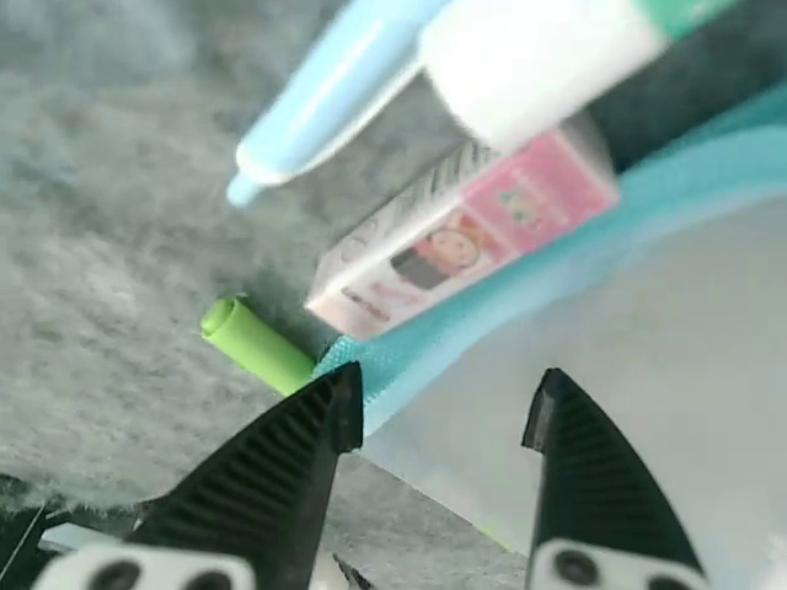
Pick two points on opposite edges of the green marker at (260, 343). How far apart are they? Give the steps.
Physical span ≈ 1.1 cm
Endpoints: (242, 367), (272, 329)
Span in pixels = √((272 − 242)² + (367 − 329)²) = 48 px
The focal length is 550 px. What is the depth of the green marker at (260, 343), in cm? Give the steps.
Depth = focal length × physical span / span in pixels = 550 × 1.1 / 48 = 12.6 cm
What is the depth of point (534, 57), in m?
0.063
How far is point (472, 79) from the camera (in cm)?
6.8
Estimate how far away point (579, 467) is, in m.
0.097
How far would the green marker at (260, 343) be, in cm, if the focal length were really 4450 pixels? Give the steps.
Depth = focal length × physical span / span in pixels = 4450 × 1.1 / 48 = 102.0 cm
